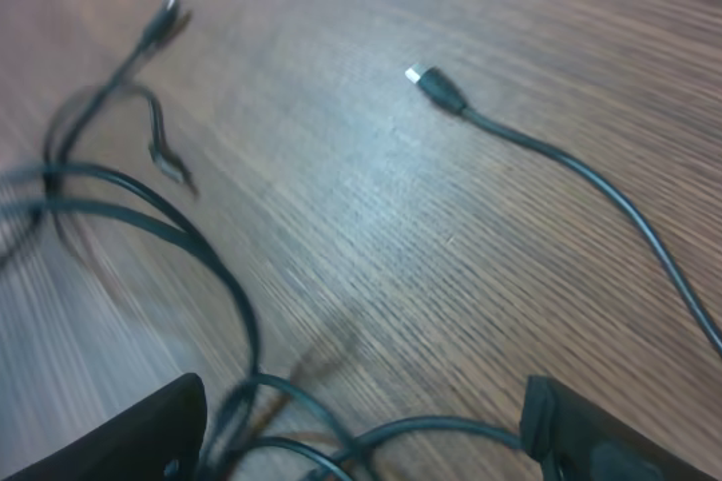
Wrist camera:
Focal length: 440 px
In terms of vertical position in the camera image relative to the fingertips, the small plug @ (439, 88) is further up.
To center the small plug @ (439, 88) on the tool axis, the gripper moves 2.6 centimetres right and 5.4 centimetres up.
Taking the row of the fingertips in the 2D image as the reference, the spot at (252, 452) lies below it.
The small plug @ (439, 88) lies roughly 12.6 centimetres from the fingertips.
